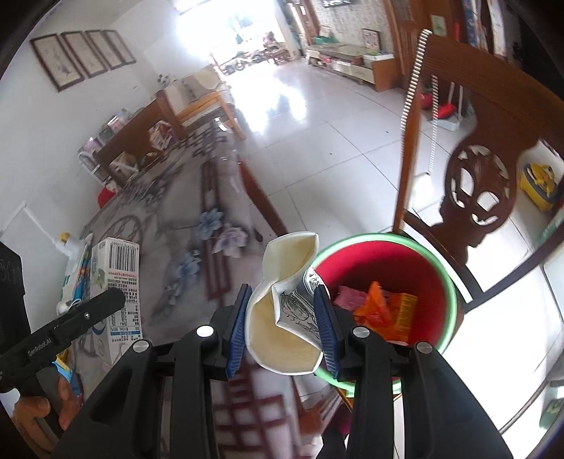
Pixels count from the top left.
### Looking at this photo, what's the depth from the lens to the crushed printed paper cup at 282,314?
About 9.9 centimetres.

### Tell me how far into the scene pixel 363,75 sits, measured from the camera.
The depth is 177.9 centimetres.

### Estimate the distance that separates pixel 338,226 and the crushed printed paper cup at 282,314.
They're about 108.9 centimetres apart.

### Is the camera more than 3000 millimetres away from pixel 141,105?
No.

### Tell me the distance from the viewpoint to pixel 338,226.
Around 114.0 centimetres.

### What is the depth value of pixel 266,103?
Somewhere near 240.6 centimetres.

